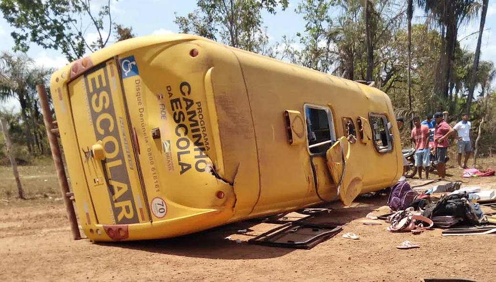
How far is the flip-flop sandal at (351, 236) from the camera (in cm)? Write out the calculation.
Edges: (341, 235), (359, 238)
Actual span ≈ 21.8 cm
Span in the image = sqrt((359 - 341)^2 + (238 - 235)^2) = 18 px
Focal length ≈ 400 px
Depth = focal length * actual span / span in the image = 400 * 21.8 / 18 = 484.4 cm
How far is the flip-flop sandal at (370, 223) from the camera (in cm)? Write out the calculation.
Edges: (362, 222), (381, 223)
Actual span ≈ 28.2 cm
Span in the image = sqrt((381 - 362)^2 + (223 - 222)^2) = 19 px
Depth = focal length * actual span / span in the image = 400 * 28.2 / 19 = 593.7 cm
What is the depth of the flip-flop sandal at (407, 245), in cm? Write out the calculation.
Edges: (395, 246), (419, 246)
Actual span ≈ 25.5 cm
Span in the image = 419 - 395 = 24 px
Depth = focal length * actual span / span in the image = 400 * 25.5 / 24 = 425.0 cm
